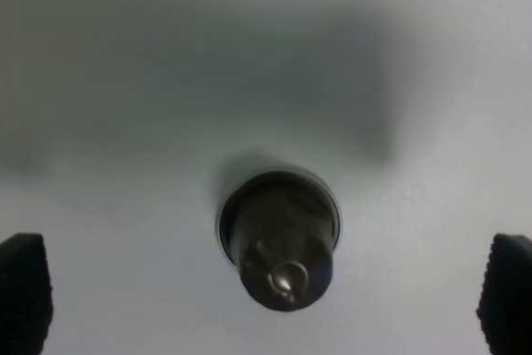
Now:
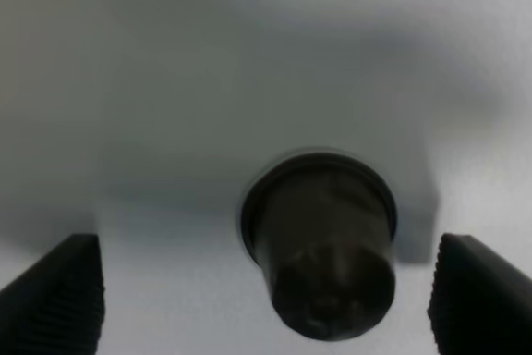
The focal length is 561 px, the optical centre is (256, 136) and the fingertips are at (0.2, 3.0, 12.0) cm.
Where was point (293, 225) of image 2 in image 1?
[258, 223]
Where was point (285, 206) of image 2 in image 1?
[253, 210]
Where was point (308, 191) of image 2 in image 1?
[271, 199]
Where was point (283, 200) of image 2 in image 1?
[251, 206]
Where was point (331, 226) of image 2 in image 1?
[286, 223]
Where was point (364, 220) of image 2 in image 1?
[313, 220]
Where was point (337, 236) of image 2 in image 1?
[291, 228]
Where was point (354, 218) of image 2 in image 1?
[304, 219]
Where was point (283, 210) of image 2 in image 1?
[250, 213]
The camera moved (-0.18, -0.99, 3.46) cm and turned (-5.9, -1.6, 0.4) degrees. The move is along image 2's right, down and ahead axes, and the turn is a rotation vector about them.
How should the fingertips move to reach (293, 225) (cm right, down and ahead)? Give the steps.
Match in image 1: (258, 223)
Lens distortion: small
With the camera's turn undone = (258, 223) rotated by (5.9, 1.6, -0.4) degrees = (274, 165)
Disparity in y = 165 − 225 = -60 px
Pixels from centre = 165 − 136 = 29 px
Depth = (focal length × move down − pixels from centre × move ahead) / disparity = (561 × (-0.99) − 29 × 3.46) / (-60) = (-555.39 − 100.34) / (-60) = -655.73 / (-60) = 10.9 cm
Right of the camera = (x − centre x) × depth / focal length = (293 − 256) × 10.9 / 561 = 0.7 cm
Down from the camera = (y − centre y) × depth / focal length = (225 − 136) × 10.9 / 561 = 1.7 cm
From the fingertips = (right, down, depth) − fingertips = (0.7, 1.7, 10.9) − (0.2, 3.0, 12.0) = (0.5, -1.3, -1.1) cm
Is that point where the fingertips would close? maybe
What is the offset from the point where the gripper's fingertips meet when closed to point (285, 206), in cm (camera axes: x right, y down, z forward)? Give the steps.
Match in image 1: (253, 210)
Lens distortion: small
With the camera's turn undone = (253, 210) rotated by (5.9, 1.6, -0.4) degrees = (269, 152)
Disparity in y = 152 − 206 = -54 px
Pixels from centre = 152 − 136 = 16 px
Depth = (focal length × move down − pixels from centre × move ahead) / disparity = (561 × (-0.99) − 16 × 3.46) / (-54) = (-555.39 − 55.36) / (-54) = -610.75 / (-54) = 11.3 cm
Right of the camera = (x − centre x) × depth / focal length = (285 − 256) × 11.3 / 561 = 0.6 cm
Down from the camera = (y − centre y) × depth / focal length = (206 − 136) × 11.3 / 561 = 1.4 cm
From the fingertips = (right, down, depth) − fingertips = (0.6, 1.4, 11.3) − (0.2, 3.0, 12.0) = (0.4, -1.6, -0.7) cm
Is that point where the fingertips would close? maybe
